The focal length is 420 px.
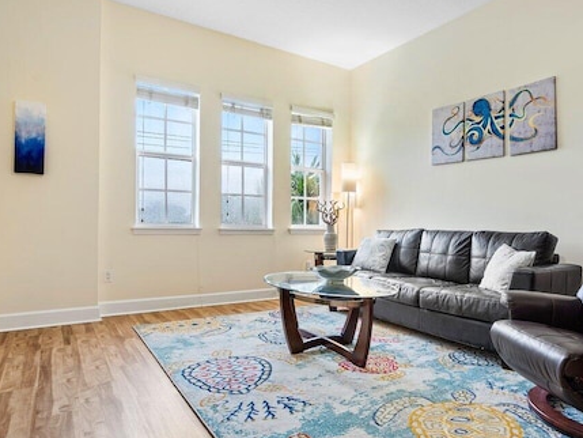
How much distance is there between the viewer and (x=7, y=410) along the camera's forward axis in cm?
217

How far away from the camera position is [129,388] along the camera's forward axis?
2410mm

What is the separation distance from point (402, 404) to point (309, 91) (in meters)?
4.34

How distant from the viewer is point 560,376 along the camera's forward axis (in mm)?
1597

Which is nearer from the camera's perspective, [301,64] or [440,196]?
[440,196]

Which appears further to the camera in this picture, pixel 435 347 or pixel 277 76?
pixel 277 76

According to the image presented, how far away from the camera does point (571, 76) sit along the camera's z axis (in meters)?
3.15

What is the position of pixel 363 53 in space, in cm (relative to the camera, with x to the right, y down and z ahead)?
(93, -210, 525)

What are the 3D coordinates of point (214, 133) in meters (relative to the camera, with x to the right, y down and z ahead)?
(-0.86, -0.96, 4.85)

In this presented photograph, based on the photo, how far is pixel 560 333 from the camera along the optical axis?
1896 millimetres

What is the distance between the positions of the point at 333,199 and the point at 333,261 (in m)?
0.97

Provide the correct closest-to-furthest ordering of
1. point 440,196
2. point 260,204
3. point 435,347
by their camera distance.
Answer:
1. point 435,347
2. point 440,196
3. point 260,204

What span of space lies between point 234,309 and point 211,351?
1.48 m

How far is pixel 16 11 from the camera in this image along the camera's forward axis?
12.6 feet

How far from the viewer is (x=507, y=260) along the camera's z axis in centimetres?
298

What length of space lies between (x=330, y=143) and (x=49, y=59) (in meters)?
3.22

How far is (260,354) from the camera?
9.53ft

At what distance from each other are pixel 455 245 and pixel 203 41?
3.53 m

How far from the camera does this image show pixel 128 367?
2748mm

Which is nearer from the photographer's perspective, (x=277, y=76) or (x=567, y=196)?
(x=567, y=196)

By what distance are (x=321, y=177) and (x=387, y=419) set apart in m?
4.05

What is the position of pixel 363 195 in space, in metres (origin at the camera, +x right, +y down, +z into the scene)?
(0.98, -0.32, 5.53)

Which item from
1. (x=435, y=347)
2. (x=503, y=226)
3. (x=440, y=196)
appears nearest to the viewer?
(x=435, y=347)
